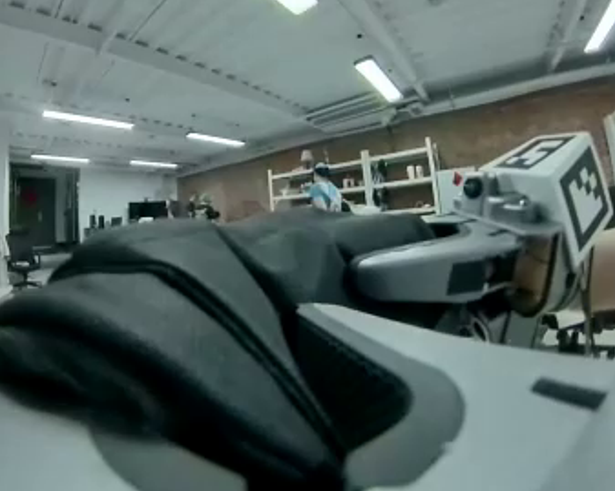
Estimate how far from the lens the spot at (181, 99) is. Round it.
3.2 m.
Let me know the depth of the spot at (37, 148). Round it.
3.2 m.
The spot at (271, 99) — depth? Round it.
3.5 m.
closest to cam between the spot at (190, 22) and the spot at (192, 146)?
The spot at (190, 22).
Which is nearer in depth, the spot at (61, 92) or the spot at (93, 57)?
The spot at (93, 57).
